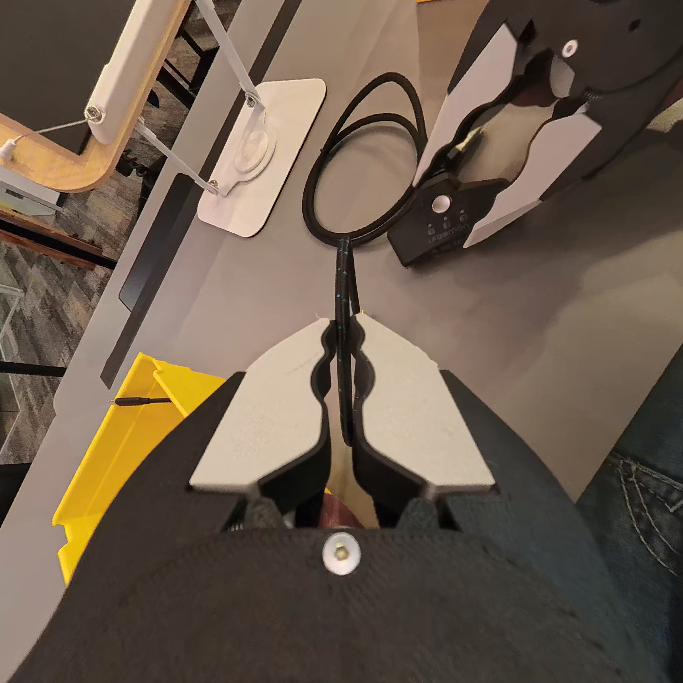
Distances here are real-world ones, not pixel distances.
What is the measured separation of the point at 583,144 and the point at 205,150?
54.8 centimetres

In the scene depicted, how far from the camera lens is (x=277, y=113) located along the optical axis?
0.428 meters

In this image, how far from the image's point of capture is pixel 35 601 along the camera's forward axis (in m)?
0.509

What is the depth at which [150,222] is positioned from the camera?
0.564 m

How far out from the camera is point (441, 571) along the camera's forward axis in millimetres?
46

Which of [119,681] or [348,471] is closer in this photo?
[119,681]

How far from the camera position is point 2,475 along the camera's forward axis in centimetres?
76.4

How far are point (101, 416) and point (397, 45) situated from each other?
677 mm

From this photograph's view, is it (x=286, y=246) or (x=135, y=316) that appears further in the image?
(x=135, y=316)

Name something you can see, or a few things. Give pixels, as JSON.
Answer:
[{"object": "looped braided HDMI cable", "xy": [343, 291]}]

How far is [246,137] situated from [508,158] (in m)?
0.359

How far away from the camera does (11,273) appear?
3532 mm

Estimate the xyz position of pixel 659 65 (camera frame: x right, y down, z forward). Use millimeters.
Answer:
(135, -117, 128)

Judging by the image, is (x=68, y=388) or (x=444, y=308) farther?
(x=68, y=388)

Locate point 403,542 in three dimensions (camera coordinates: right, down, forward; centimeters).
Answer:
(1.0, 3.4, 5.0)

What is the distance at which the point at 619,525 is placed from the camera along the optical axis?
191 mm

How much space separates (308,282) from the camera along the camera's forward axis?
1.122ft

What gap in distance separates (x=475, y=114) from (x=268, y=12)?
0.541 metres
